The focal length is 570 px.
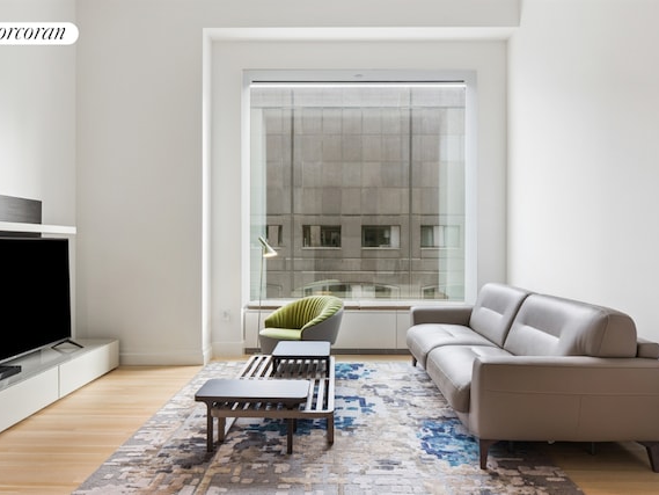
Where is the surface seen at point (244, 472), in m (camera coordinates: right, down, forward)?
(-0.44, 1.16, 2.92)

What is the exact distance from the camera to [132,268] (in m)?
5.51

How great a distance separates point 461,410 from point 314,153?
367cm

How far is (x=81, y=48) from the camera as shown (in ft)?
18.0

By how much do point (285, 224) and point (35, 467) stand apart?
365 cm

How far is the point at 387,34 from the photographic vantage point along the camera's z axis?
5.75 metres

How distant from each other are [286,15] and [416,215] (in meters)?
2.44

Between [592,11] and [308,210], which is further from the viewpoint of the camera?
[308,210]

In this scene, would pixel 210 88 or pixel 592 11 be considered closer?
pixel 592 11

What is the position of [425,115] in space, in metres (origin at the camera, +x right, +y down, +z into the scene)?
(1.05, -1.44, 6.18)

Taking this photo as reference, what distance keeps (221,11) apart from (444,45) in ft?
7.59

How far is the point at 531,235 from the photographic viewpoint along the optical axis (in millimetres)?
5252

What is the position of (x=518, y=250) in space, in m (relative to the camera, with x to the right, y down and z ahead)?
(1.86, 0.03, 5.61)

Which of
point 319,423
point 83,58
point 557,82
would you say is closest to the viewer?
point 319,423

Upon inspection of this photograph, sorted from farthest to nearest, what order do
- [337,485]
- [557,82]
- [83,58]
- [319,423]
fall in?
[83,58], [557,82], [319,423], [337,485]

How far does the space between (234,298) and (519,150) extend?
10.7ft

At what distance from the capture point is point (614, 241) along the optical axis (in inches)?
145

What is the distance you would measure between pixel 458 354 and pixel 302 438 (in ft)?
3.97

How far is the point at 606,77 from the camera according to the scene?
12.5ft

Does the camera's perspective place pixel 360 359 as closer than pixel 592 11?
No

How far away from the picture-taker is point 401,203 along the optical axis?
620cm

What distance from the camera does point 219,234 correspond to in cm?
593

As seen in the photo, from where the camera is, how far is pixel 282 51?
19.6 feet
